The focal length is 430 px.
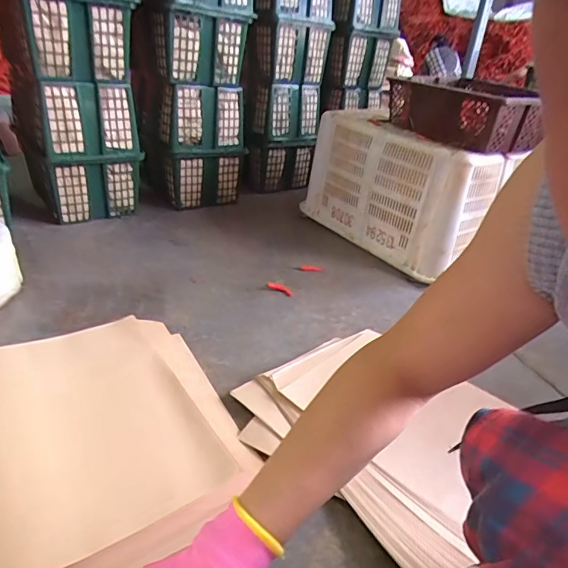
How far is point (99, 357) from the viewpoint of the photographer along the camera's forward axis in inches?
32.36

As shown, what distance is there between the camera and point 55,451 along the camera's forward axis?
683 mm

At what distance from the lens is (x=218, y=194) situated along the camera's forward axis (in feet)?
5.915

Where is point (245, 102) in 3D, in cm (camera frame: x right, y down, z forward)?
(-15.7, -74.5, 178.2)

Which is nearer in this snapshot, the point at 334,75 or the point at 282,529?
the point at 282,529

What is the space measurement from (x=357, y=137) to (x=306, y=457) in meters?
1.320

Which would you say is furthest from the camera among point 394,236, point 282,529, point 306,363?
point 394,236

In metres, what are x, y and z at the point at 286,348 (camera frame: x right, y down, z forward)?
(0.006, 0.144, 0.973)

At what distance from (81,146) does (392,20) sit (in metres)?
1.559

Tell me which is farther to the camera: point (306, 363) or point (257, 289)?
point (257, 289)

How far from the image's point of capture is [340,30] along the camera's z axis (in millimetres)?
1915

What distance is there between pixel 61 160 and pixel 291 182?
3.483ft

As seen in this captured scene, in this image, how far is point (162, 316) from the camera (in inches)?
40.71

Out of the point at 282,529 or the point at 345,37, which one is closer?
the point at 282,529

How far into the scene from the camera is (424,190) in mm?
1299

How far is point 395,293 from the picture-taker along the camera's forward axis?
1.218m

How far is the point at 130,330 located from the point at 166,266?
39.9 centimetres

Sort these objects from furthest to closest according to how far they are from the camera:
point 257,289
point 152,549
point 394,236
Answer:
1. point 394,236
2. point 257,289
3. point 152,549

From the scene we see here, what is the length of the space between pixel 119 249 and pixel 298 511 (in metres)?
1.190

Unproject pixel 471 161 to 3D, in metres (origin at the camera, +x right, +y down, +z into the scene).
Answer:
(0.511, -0.333, 1.184)

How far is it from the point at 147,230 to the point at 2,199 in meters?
0.440

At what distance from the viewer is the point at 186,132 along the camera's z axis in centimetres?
160.2

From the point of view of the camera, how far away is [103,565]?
0.533 metres
